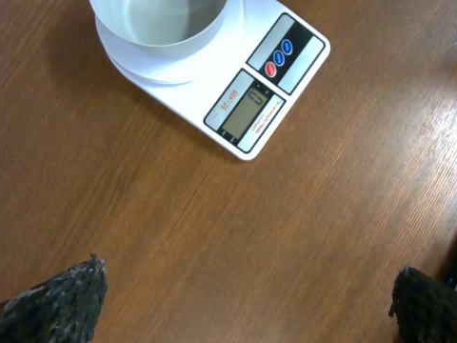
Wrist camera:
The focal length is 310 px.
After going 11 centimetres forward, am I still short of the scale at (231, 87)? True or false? True.
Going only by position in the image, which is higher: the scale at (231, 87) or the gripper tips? The scale at (231, 87).
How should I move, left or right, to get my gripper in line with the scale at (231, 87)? left
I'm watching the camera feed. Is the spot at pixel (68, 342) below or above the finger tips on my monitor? Below.
